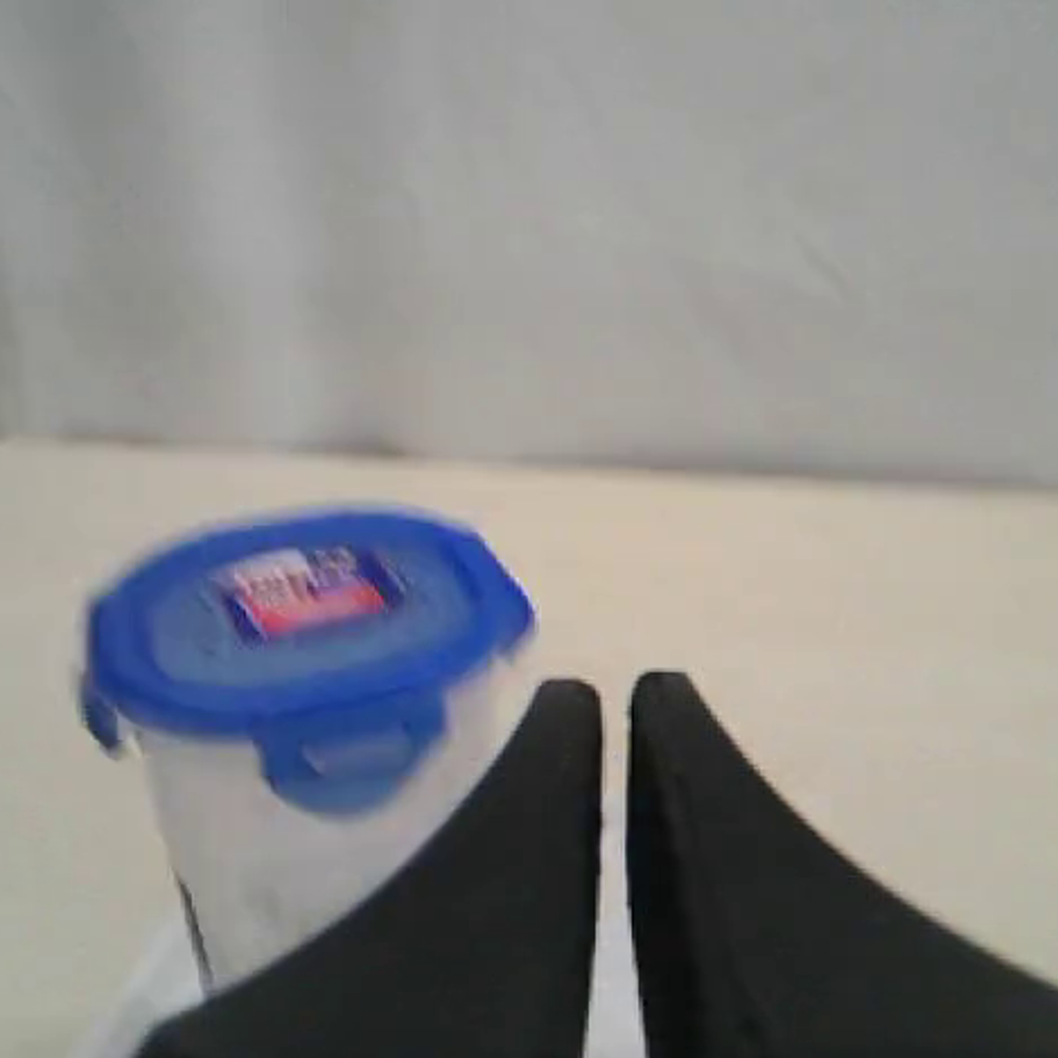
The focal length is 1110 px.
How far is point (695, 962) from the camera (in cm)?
6.5
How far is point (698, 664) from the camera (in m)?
0.524
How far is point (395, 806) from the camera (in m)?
0.214
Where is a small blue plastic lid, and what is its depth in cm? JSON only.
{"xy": [310, 637], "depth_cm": 21.1}
